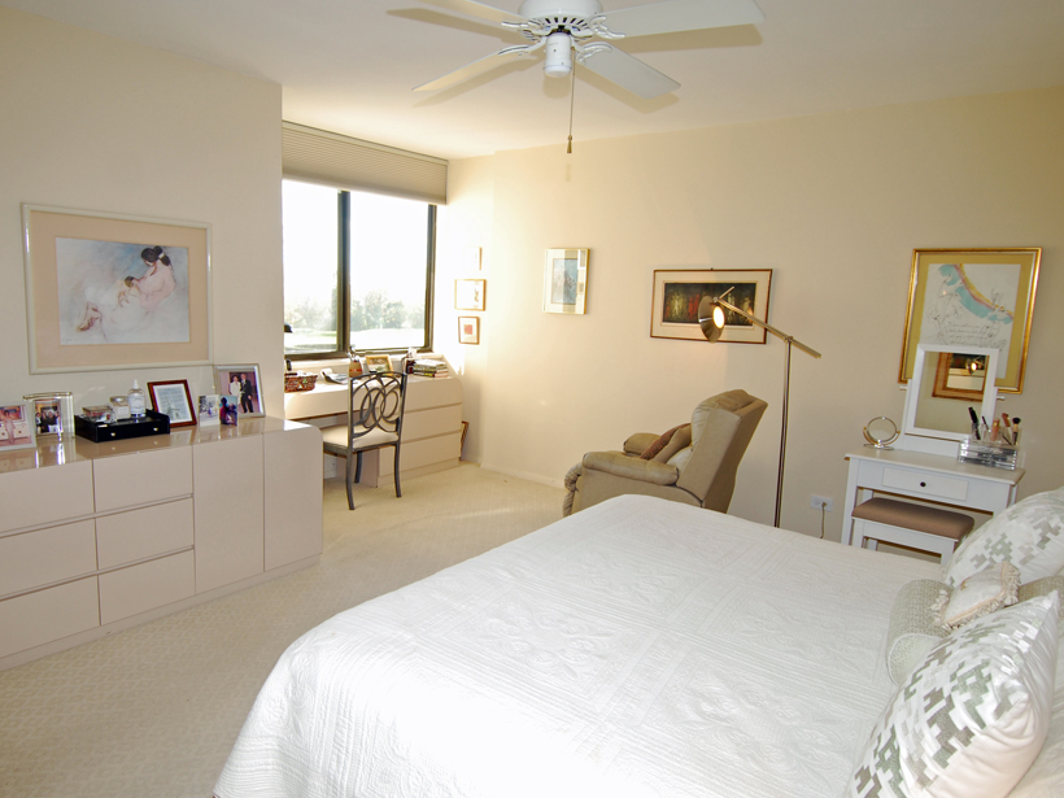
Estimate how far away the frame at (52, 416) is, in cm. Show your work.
Endpoints: (23, 398), (72, 398)
Physical span ≈ 21.5 cm
Span in pixels = 72 − 23 = 49 px
Focal length ≈ 690 px
Depth = focal length × physical span ÷ span in pixels = 690 × 21.5 ÷ 49 = 302.8 cm
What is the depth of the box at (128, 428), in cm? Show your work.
Endpoints: (75, 430), (169, 422)
Physical span ≈ 43.4 cm
Span in pixels = √((169 − 75)² + (430 − 422)²) = 94 px
Depth = focal length × physical span ÷ span in pixels = 690 × 43.4 ÷ 94 = 318.6 cm
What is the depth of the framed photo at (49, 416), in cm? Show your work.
Endpoints: (24, 398), (72, 398)
Physical span ≈ 21.3 cm
Span in pixels = 72 − 24 = 48 px
Depth = focal length × physical span ÷ span in pixels = 690 × 21.3 ÷ 48 = 306.2 cm
